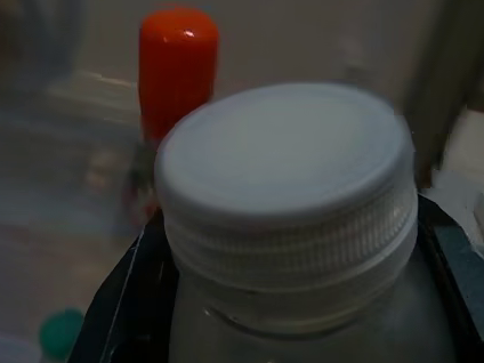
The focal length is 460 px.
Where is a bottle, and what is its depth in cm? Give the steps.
Position in the image: (307, 305)
Edges: (175, 258), (414, 242)
Size in pixels = √((414 - 175)² + (258 - 242)²) = 240 px
Actual size ≈ 3.4 cm
Distance = focal length × actual size / size in pixels = 460 × 3.4 / 240 = 6.5 cm
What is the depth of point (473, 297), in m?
0.07
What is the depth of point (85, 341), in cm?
6.5
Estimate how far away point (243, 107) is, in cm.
7.7
